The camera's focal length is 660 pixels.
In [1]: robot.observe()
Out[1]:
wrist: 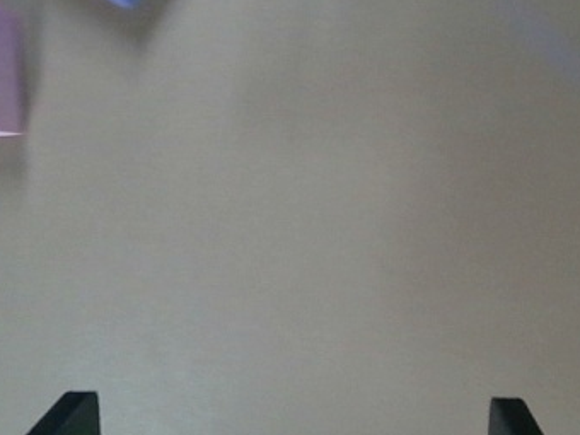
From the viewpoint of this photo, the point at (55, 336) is 0.38 m away.
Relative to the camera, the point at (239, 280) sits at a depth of 0.37 m.
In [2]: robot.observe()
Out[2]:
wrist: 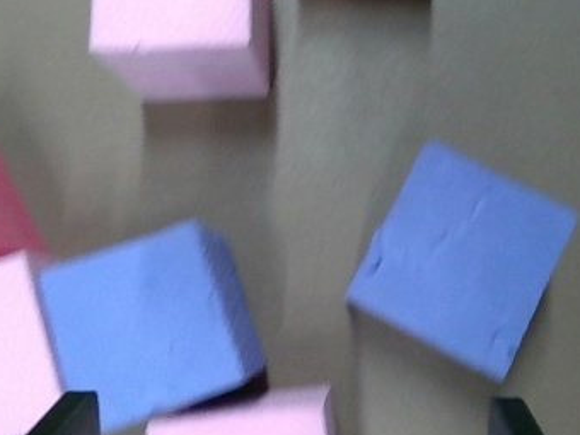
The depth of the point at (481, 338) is 0.22 m.
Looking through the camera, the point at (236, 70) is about 0.27 m away.
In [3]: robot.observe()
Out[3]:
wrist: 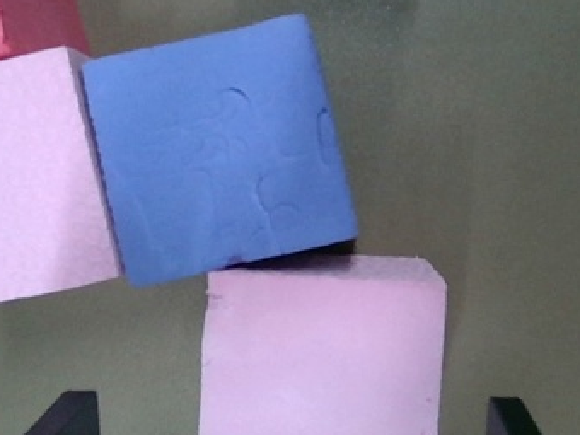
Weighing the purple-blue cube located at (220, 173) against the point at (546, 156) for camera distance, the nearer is the purple-blue cube located at (220, 173).
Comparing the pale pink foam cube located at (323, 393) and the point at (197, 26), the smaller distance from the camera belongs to the pale pink foam cube located at (323, 393).
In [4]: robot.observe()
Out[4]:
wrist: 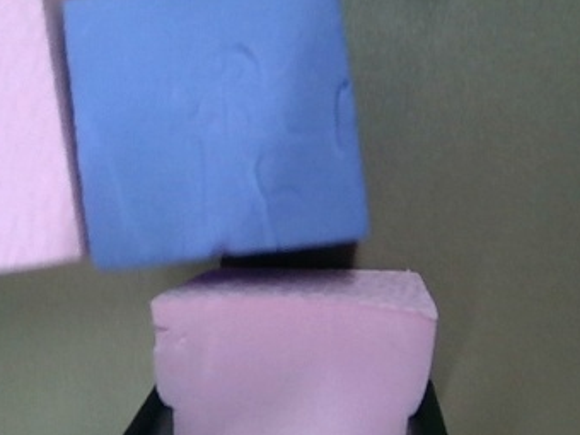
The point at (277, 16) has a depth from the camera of 0.14 m.
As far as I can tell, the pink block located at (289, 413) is 0.14 m from the camera.
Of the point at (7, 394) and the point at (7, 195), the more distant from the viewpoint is the point at (7, 394).
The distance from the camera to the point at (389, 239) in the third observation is 0.22 m.
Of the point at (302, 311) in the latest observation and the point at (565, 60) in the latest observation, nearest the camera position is the point at (302, 311) in the latest observation.
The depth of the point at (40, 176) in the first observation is 0.37 m.
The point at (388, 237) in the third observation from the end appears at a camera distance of 0.23 m.
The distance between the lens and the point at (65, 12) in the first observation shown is 0.36 m.
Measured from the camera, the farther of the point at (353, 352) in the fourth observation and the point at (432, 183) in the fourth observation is the point at (432, 183) in the fourth observation.
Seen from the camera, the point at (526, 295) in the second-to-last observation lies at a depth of 0.22 m.
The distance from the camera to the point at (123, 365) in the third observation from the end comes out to 0.23 m.
